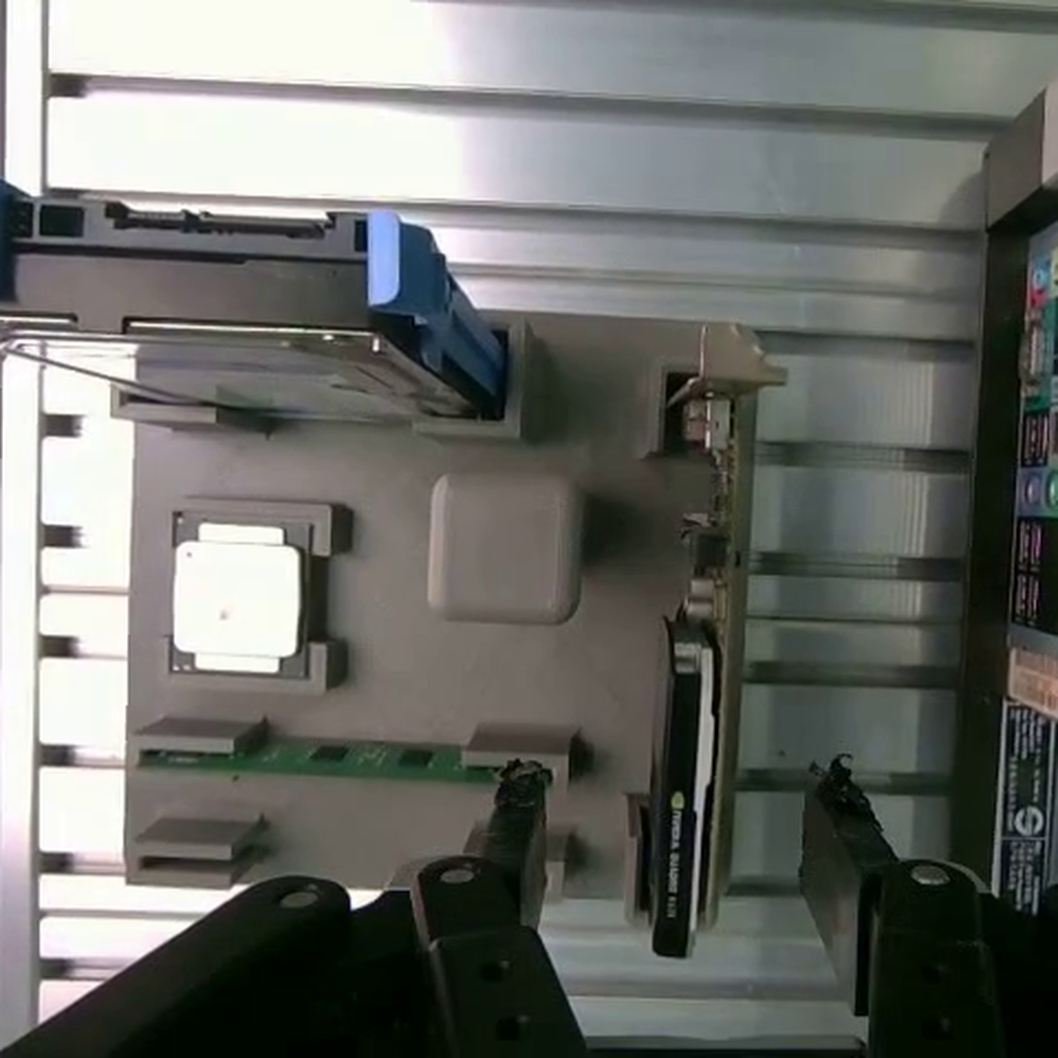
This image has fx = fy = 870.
With 12 o'clock as straight ahead, which is closer to the direction of the gpu for a viewer in front of the camera looking back at it: 9 o'clock or 3 o'clock?
9 o'clock.
If this picture were projected onto a screen, which side would the gpu be on for the audience in front: right or left?
Right.
